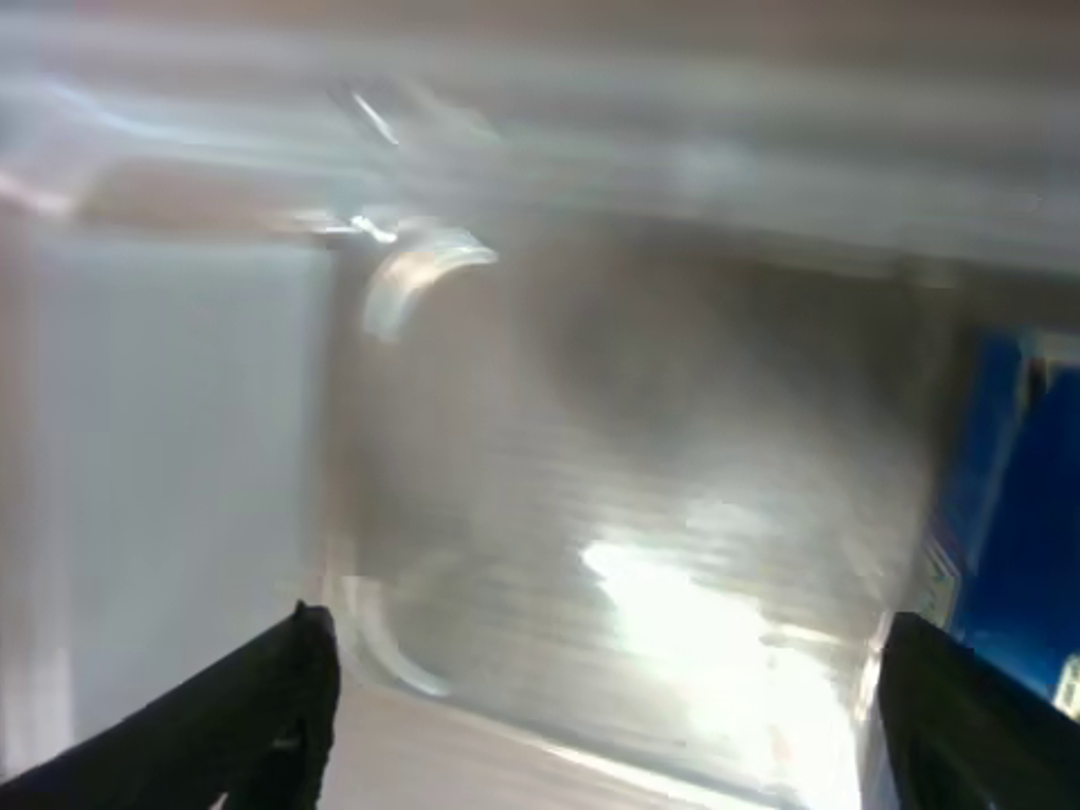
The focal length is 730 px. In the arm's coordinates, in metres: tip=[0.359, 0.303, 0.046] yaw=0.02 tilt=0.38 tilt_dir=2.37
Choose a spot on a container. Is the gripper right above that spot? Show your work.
Container: pixel (163, 451)
Where the gripper would land: (679, 540)
Gap right in the image ≈ -0.126 m
Gap up in the image ≈ 0.011 m
Image right, in the arm's axes = (cos(yaw), sin(yaw)) = (cos(0.02), sin(0.02)) = (1.000, 0.020)
Image up, in the arm's axes = (-sin(yaw), cos(yaw)) = (-0.020, 1.000)
Move = gap right × image right + gap up × image up = -0.126 × (1.000, 0.020) + 0.011 × (-0.020, 1.000) = (-0.126, 0.008) m
Goal = tip + move = (0.359, 0.303) + (-0.126, 0.008) = (0.233, 0.311) m
Distance to move = √((-0.126)² + 0.008²) = 0.126 m
Lined up (within 0.02 m)? 0.126 ≥ 0.02, so no
